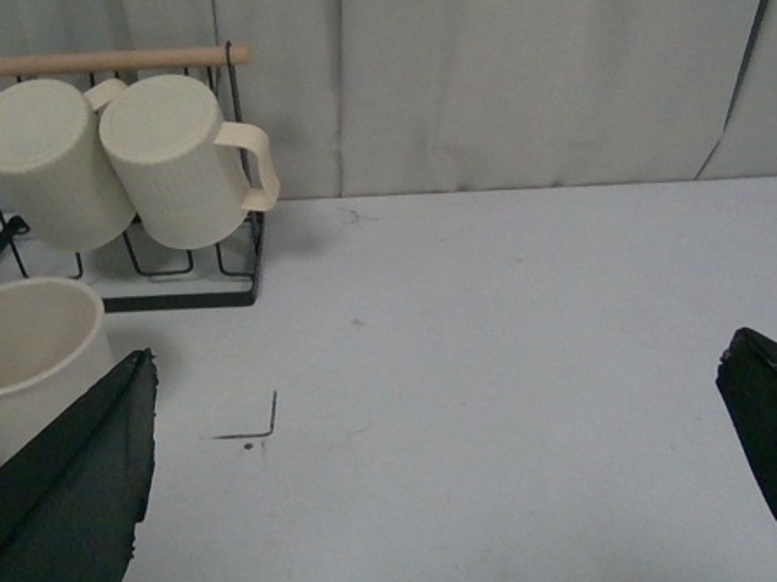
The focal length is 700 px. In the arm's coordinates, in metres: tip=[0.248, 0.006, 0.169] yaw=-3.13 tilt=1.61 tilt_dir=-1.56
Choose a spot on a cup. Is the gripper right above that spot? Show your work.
Cup: pixel (7, 358)
Spot straight below the gripper: below the picture
Gap right in the picture ≈ -0.220 m
Gap up in the picture ≈ 0.239 m
Picture right, in the arm's axes = (cos(yaw), sin(yaw)) = (cos(-3.13), sin(-3.13)) = (-1.000, -0.012)
Picture up, in the arm's axes = (-sin(yaw), cos(yaw)) = (0.012, -1.000)
Move = gap right · picture right + gap up · picture up = -0.220 · (-1.000, -0.012) + 0.239 · (0.012, -1.000) = (0.223, -0.236) m
New position = tip + move = (0.248, 0.006) + (0.223, -0.236) = (0.471, -0.230) m
Length of the move = √(0.223² + (-0.236)²) = 0.325 m
Lined up (within 0.02 m)? 0.325 ≥ 0.02, so no
